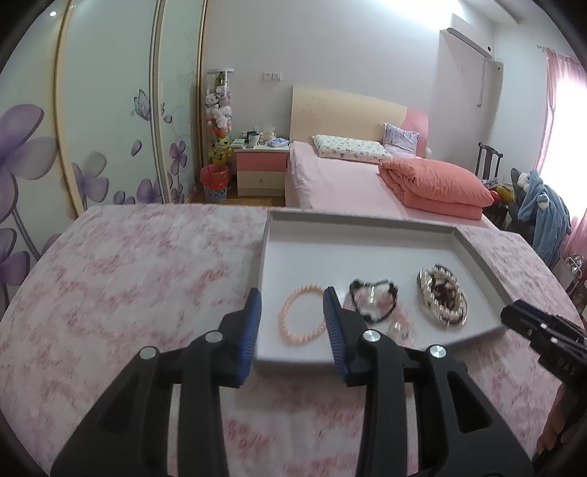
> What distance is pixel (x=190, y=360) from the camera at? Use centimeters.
6.2
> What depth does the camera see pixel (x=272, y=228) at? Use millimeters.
307
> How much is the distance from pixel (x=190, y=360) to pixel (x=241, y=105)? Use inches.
88.1
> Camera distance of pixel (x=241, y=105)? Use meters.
1.824
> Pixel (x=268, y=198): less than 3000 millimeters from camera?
yes
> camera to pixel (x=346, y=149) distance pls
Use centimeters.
167.3
